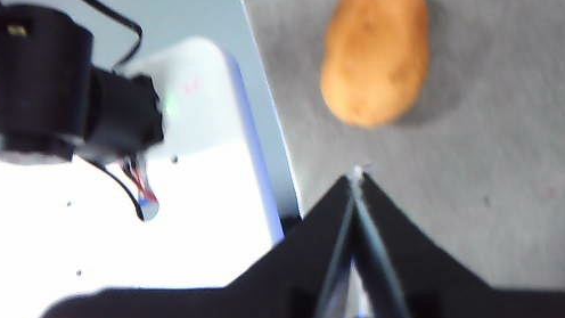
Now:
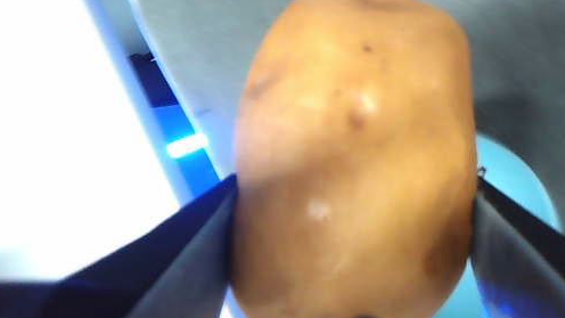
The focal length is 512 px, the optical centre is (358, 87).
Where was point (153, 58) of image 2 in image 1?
hidden
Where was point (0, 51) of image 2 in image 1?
[188, 224]
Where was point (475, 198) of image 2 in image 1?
moved
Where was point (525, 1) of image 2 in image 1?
out of view
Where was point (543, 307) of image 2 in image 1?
on the gripper
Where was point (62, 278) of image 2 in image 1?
on the gripper
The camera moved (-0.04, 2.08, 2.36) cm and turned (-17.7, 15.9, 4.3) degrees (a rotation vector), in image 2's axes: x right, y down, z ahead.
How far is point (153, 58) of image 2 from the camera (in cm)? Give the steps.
Same point in image 1: hidden, so can't triangulate
Estimated depth: about 30.5 cm
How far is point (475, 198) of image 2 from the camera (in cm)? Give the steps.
Same point in image 1: it moved, so can't triangulate
Estimated depth: about 13.0 cm
